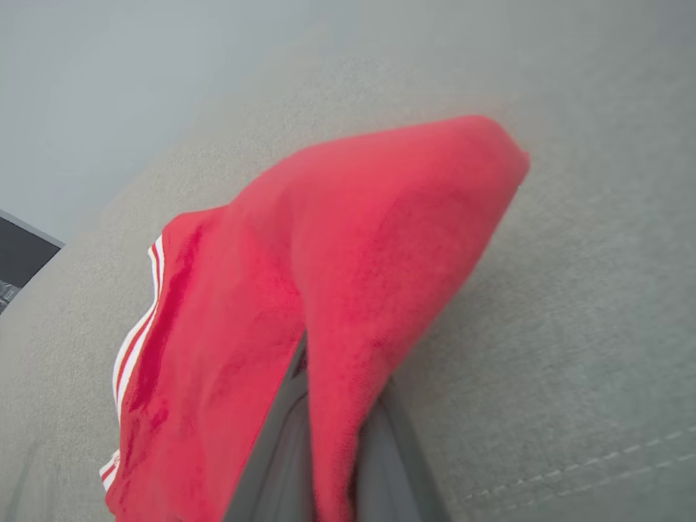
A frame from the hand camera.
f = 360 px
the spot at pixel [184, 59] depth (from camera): 25.7 inches
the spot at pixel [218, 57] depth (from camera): 26.0 inches
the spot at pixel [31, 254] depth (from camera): 47.9 inches
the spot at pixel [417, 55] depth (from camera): 9.4 inches
